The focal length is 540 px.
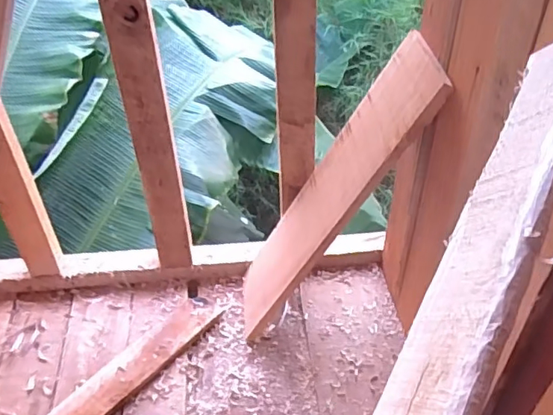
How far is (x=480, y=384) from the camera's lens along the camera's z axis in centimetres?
17.4

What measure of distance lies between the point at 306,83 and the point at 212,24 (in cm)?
144.4

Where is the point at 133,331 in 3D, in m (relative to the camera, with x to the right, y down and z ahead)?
(-0.218, 0.192, 0.867)

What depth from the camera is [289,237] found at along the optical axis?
81.5cm

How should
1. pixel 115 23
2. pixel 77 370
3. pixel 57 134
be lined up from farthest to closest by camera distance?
1. pixel 57 134
2. pixel 77 370
3. pixel 115 23

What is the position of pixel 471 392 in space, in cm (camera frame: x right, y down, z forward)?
(6.5, 6.1, 17.2)

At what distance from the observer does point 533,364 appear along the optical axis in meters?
0.465

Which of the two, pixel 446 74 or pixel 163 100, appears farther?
pixel 163 100

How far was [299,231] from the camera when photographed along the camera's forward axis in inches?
31.14

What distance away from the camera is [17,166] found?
79.0 cm

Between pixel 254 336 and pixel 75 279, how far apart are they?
0.312 m

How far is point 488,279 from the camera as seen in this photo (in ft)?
0.652

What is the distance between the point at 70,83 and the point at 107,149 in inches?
8.12

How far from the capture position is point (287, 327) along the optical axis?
34.00 inches

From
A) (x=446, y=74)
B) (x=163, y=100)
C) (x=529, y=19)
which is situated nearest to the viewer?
(x=529, y=19)

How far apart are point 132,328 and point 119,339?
0.025 m

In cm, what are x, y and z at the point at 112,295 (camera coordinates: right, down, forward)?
(-26.5, 14.6, 92.2)

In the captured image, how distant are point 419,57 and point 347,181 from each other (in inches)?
6.90

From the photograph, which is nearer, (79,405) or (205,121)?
(79,405)

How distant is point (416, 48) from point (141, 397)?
593 millimetres

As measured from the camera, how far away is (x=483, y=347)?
0.180 m

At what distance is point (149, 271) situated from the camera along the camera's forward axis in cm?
92.2

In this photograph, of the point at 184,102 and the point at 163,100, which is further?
the point at 184,102
